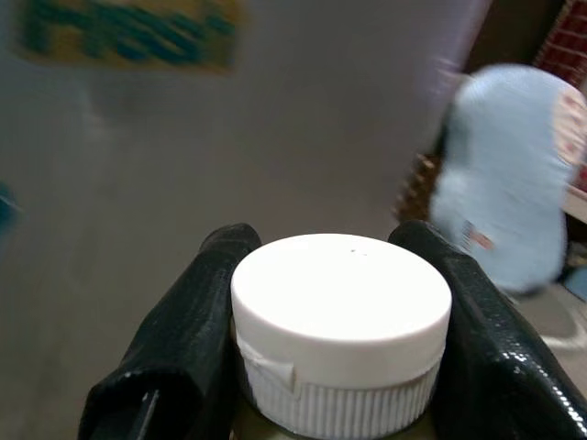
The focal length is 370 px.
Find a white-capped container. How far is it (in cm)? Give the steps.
Location: (341, 315)
Edge pixels: (236, 336), (445, 336)
Size in the image = 445 − 236 = 209 px
Actual size ≈ 3.4 cm
Distance from the camera = focal length × actual size ÷ size in the image = 370 × 3.4 ÷ 209 = 6.0 cm
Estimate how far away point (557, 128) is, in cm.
71.2
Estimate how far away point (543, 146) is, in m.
0.709
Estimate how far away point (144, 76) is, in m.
0.185
